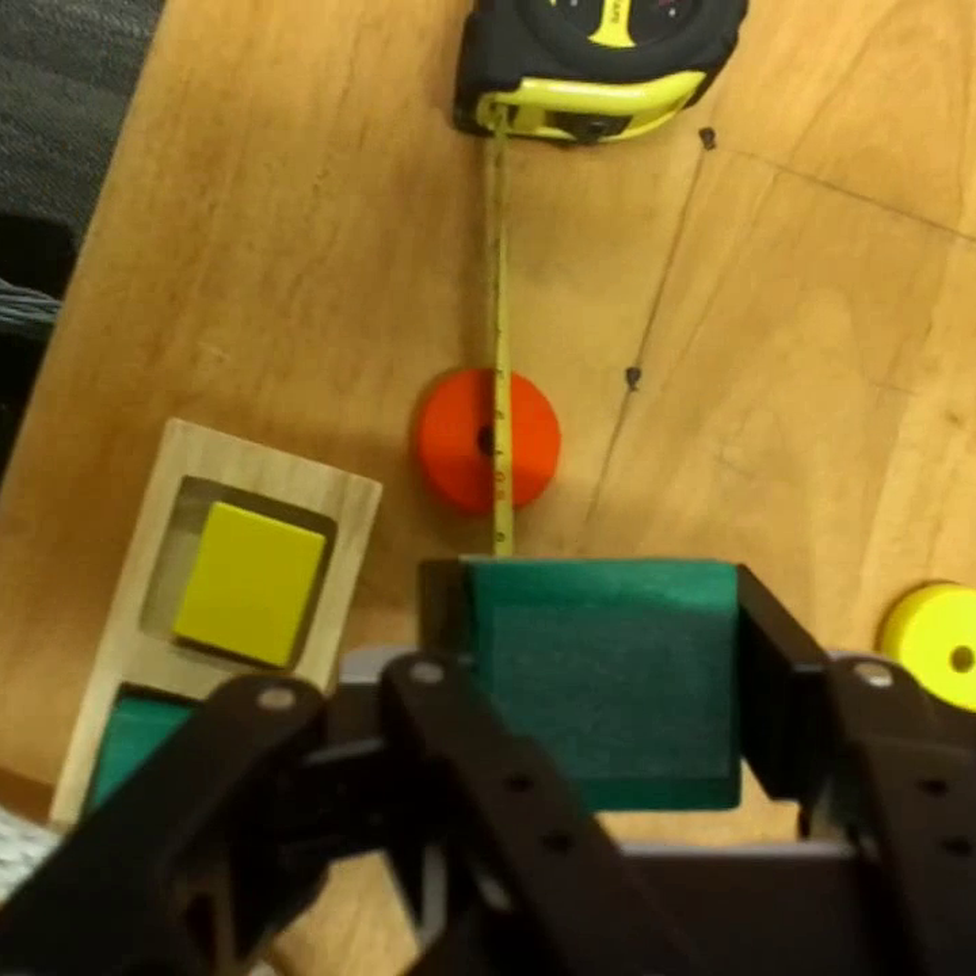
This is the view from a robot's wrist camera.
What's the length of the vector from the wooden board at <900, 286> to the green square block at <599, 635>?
18.0 centimeters
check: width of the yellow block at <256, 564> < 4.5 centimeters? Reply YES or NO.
YES
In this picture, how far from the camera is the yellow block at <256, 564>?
23.1 centimeters
